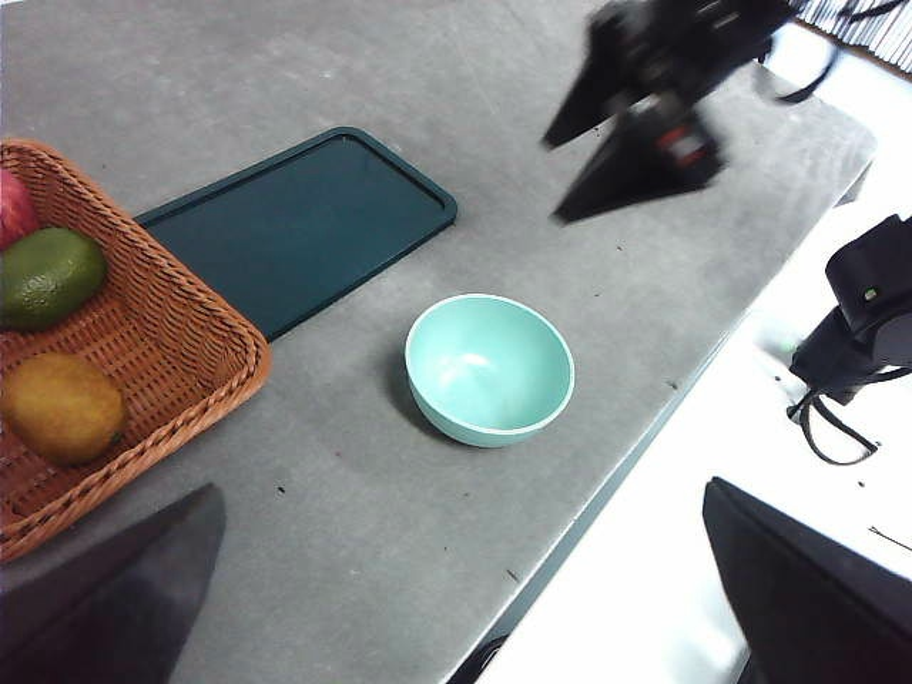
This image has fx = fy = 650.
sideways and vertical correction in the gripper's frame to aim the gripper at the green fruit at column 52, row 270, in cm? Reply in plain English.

To center the green fruit at column 52, row 270 on the tool axis, the gripper moves 26.9 centimetres left and 3.2 centimetres down.

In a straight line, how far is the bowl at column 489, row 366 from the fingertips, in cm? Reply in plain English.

The straight-line distance between the gripper tips and the bowl at column 489, row 366 is 37.8 centimetres.

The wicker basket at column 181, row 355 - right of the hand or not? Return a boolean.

false

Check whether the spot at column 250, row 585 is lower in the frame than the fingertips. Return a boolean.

True.

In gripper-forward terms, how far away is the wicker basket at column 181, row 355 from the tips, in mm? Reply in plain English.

In the gripper's forward direction, the gap from the tips to the wicker basket at column 181, row 355 measures 310 millimetres.

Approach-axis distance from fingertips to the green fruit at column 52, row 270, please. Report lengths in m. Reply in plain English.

Projected onto the approach axis, the distance from the fingertips to the green fruit at column 52, row 270 comes to 0.305 metres.

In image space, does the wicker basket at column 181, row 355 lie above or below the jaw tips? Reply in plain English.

In the picture, the wicker basket at column 181, row 355 is above the jaw tips.

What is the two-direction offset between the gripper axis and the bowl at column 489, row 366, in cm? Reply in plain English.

To center the bowl at column 489, row 366 on the tool axis, the gripper moves 1.7 centimetres right and 12.2 centimetres down.

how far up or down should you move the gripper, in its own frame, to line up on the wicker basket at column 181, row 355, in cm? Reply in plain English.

The gripper's vertical error to the wicker basket at column 181, row 355, expressed in its own frame, is 9.3 centimetres down.

